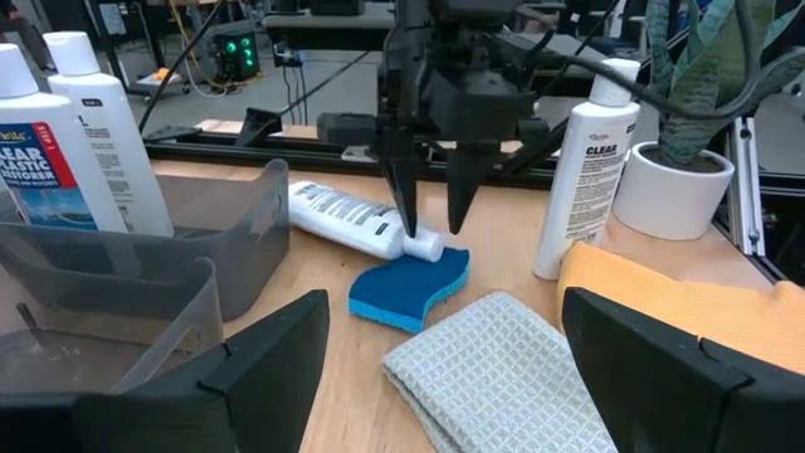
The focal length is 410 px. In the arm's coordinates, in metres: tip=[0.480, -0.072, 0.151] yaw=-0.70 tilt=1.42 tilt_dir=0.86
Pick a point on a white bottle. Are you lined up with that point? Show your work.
White bottle: at (355, 219)
Spot straight below the gripper: below the image
Error right in the image: about -0.051 m
Error up in the image: about 0.239 m
Image right, in the arm's axes = (cos(yaw), sin(yaw)) = (cos(-0.70), sin(-0.70)) = (0.765, -0.644)
Image up, in the arm's axes = (-sin(yaw), cos(yaw)) = (0.644, 0.765)
Move = error right * image right + error up * image up = -0.051 * (0.765, -0.644) + 0.239 * (0.644, 0.765) = (0.115, 0.216) m
New position = tip + move = (0.480, -0.072) + (0.115, 0.216) = (0.595, 0.144) m
Distance to move = sqrt(0.115^2 + 0.216^2) = 0.245 m
Lined up (within 0.02 m)? 0.245 >= 0.02, so no
